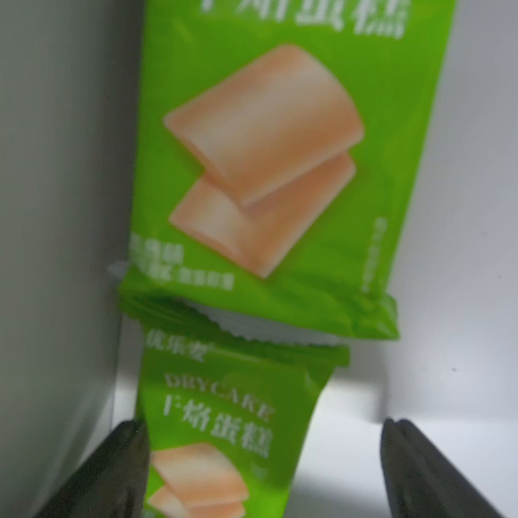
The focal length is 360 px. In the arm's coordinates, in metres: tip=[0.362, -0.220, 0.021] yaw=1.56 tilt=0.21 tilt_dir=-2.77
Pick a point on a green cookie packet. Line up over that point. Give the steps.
Green cookie packet: at (217, 419)
Going straight down, the gripper lands at: (250, 423)
Offset right in the image ≈ -0.007 m
Offset up in the image ≈ 0.011 m
Image right, in the arm's axes = (cos(yaw), sin(yaw)) = (cos(1.56), sin(1.56)) = (0.011, 1.000)
Image up, in the arm's axes = (-sin(yaw), cos(yaw)) = (-1.000, 0.011)
Move = offset right × image right + offset up × image up = -0.007 × (0.011, 1.000) + 0.011 × (-1.000, 0.011) = (-0.011, -0.007) m
New position = tip + move = (0.362, -0.220) + (-0.011, -0.007) = (0.351, -0.227) m
Length of the move = √((-0.011)² + (-0.007)²) = 0.013 m
Lined up before the move (within 0.02 m)? 0.013 < 0.02, so yes
